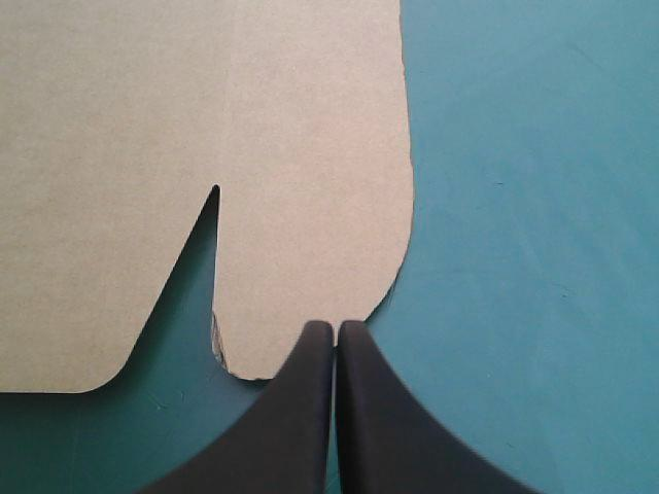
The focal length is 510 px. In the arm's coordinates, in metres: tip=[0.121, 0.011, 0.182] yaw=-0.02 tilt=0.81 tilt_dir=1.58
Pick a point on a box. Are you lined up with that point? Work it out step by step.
Box: pixel (185, 112)
Where the gripper would land if lowered vertically: (335, 405)
Error right in the picture ≈ -0.084 m
Error up in the picture ≈ 0.152 m
Picture right, in the arm's axes = (cos(yaw), sin(yaw)) = (cos(-0.02), sin(-0.02)) = (1.000, -0.020)
Picture up, in the arm's axes = (-sin(yaw), cos(yaw)) = (0.020, 1.000)
Move = error right × picture right + error up × picture up = -0.084 × (1.000, -0.020) + 0.152 × (0.020, 1.000) = (-0.081, 0.154) m
Goal = tip + move = (0.121, 0.011) + (-0.081, 0.154) = (0.040, 0.165) m
Distance to move = √((-0.081)² + 0.154²) = 0.174 m
Lined up (within 0.02 m)? 0.174 ≥ 0.02, so no
